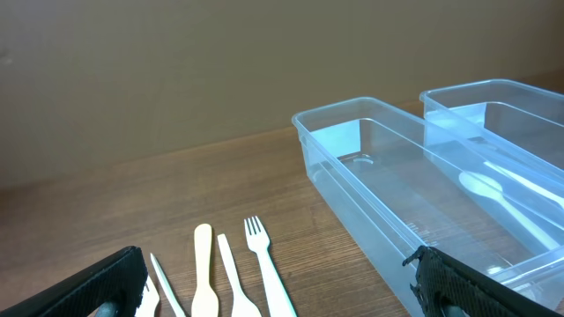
> Lateral offset, tool tip to the white fork @ (x=256, y=234) in centimeters?
Left 3.3 cm.
> Lateral offset, tool tip to the white plastic utensil @ (x=204, y=302) in centimeters?
Left 7.7 cm.
> Lateral offset, tool tip to the container @ (x=414, y=192) in centimeters?
Right 17.7 cm.
> Up-down offset from the TCP line to the white plastic utensil @ (x=204, y=302), per the wrist camera in centimeters?
Down 18.2 cm.
